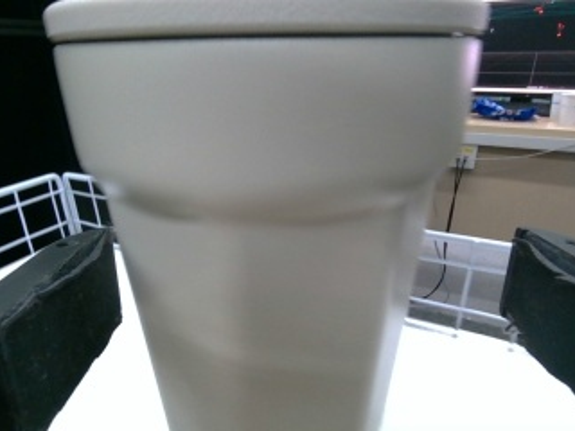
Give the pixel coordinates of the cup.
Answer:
[265,223]

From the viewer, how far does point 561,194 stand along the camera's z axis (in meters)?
1.306

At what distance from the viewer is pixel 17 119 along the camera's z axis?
99.2 cm

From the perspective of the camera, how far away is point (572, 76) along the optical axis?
1539 mm

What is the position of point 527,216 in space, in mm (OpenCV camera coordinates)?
(830, 3, 1369)

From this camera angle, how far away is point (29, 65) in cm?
98.5

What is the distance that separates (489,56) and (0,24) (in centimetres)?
168.3

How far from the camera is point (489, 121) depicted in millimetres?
1394

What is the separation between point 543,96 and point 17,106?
177.3 centimetres

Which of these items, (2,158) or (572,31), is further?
(572,31)

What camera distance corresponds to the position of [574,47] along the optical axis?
1.509 metres

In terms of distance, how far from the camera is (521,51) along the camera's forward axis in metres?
1.569

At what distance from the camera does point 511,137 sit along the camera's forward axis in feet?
4.239

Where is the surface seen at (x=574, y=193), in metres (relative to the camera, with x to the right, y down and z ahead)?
(0.932, -0.073, 1.290)

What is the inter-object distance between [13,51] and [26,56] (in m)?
0.031

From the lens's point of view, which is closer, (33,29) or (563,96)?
(33,29)

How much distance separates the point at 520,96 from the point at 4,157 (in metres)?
1.772
